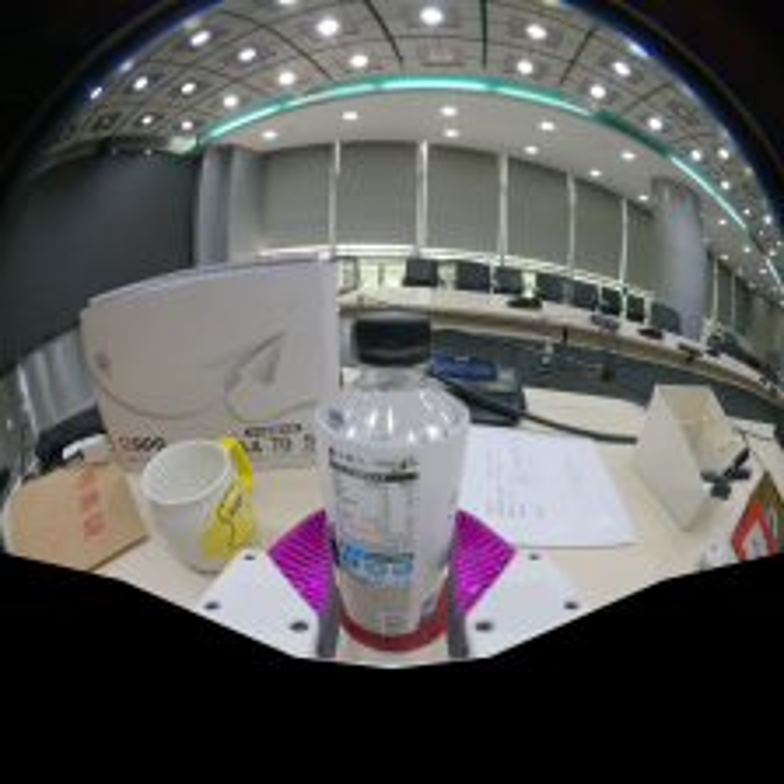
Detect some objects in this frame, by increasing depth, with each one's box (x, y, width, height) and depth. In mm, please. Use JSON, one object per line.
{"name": "white mug", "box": [140, 438, 119, 132], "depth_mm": 227}
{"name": "white paper box", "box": [80, 256, 260, 213], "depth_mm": 257}
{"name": "white paper sheet", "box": [458, 427, 176, 119], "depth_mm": 306}
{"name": "black office chair", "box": [455, 262, 35, 32], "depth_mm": 4272}
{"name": "black office chair", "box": [402, 259, 39, 28], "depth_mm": 4321}
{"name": "black office chair", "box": [536, 273, 28, 28], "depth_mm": 4327}
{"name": "black office chair", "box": [570, 280, 28, 32], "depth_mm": 4379}
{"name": "black office chair", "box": [626, 294, 18, 28], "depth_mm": 4430}
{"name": "black office chair", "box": [494, 266, 28, 28], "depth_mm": 4448}
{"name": "black office chair", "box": [598, 287, 25, 28], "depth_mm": 4519}

